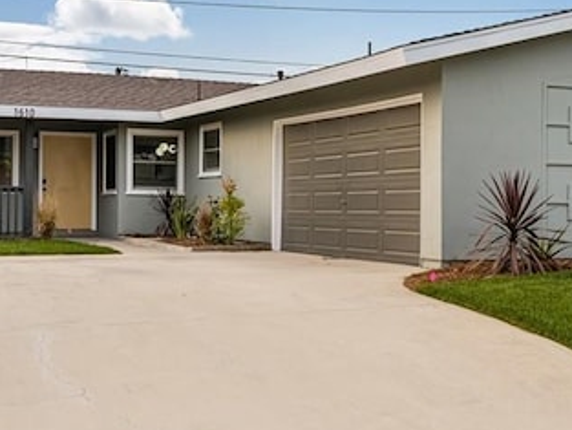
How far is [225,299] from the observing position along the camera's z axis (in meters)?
9.40

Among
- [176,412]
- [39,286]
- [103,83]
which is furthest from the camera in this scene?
[103,83]

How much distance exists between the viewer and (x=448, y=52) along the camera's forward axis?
11357mm

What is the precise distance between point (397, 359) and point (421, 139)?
5762 millimetres

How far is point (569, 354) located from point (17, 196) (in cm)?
1410

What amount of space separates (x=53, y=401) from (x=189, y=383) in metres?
0.86

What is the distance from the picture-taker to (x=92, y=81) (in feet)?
74.3

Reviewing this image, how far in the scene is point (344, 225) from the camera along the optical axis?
1443cm

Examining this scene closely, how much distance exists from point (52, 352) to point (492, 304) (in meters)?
3.90

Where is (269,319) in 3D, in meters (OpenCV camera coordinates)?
(-0.14, 0.90, 8.34)

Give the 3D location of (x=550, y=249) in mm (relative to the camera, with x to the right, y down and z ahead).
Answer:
(3379, 448, 11951)

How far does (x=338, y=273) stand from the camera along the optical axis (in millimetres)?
11703

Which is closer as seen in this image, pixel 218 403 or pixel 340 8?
pixel 218 403

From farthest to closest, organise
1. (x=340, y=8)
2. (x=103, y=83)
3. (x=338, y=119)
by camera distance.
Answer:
(x=340, y=8) → (x=103, y=83) → (x=338, y=119)

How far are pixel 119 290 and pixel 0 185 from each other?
38.0ft

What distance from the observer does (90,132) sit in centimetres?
2162

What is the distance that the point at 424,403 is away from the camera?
602cm

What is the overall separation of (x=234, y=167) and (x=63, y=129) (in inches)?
202

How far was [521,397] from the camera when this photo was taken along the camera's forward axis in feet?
20.2

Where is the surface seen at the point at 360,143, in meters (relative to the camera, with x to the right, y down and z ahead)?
(1.11, -1.05, 13.97)

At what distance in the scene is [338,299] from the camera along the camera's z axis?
948 centimetres

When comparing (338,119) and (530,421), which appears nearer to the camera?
(530,421)

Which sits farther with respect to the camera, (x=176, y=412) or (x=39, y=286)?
(x=39, y=286)
